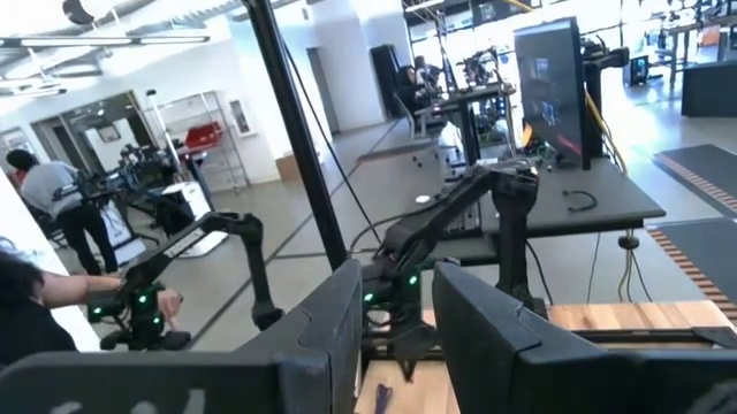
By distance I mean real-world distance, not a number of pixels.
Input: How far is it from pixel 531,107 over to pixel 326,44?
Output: 537 cm
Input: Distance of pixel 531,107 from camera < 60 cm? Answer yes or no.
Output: No
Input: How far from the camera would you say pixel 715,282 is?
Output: 204 cm
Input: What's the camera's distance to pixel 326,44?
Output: 600 cm
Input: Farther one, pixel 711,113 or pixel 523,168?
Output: Pixel 711,113
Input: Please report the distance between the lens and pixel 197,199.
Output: 451 cm
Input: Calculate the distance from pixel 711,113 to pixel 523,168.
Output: 537 cm
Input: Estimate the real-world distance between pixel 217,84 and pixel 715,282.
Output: 592 cm
